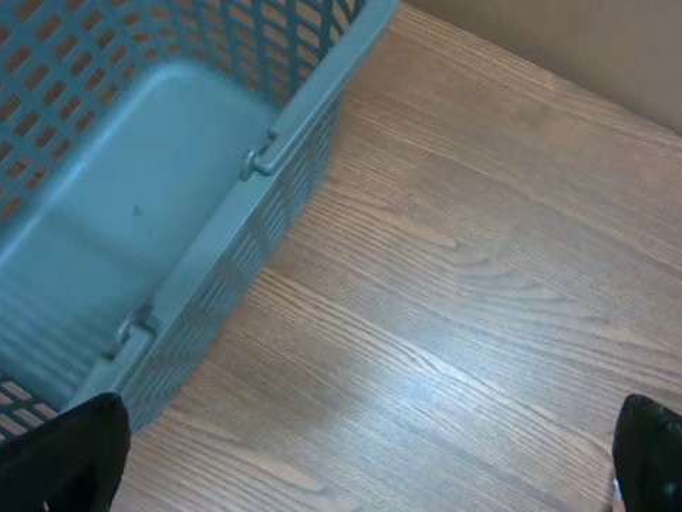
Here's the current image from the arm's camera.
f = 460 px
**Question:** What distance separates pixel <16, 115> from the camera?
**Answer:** 41.3 centimeters

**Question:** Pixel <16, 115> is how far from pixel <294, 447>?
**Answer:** 39.3 centimeters

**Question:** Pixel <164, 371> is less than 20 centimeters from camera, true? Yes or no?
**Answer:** No

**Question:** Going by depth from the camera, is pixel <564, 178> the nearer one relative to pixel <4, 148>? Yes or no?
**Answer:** No

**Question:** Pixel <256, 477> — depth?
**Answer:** 45.3 centimeters

